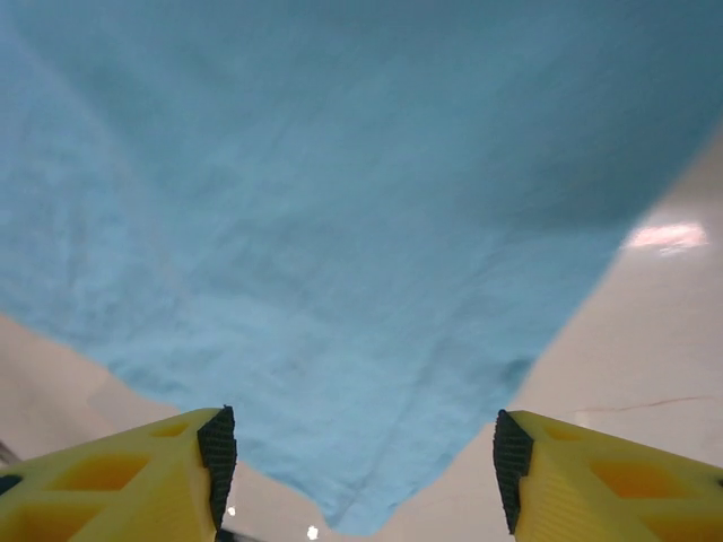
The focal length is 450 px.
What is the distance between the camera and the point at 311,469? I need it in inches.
Depth: 9.9 inches.
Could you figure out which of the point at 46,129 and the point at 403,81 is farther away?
Farther: the point at 46,129
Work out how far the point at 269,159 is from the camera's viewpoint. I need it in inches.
Around 5.2 inches.
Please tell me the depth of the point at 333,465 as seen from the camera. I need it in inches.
Approximately 9.5 inches.
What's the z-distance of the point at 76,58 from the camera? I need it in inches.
It's about 5.4 inches away.
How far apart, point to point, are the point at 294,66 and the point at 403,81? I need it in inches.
Around 1.1 inches, point to point.
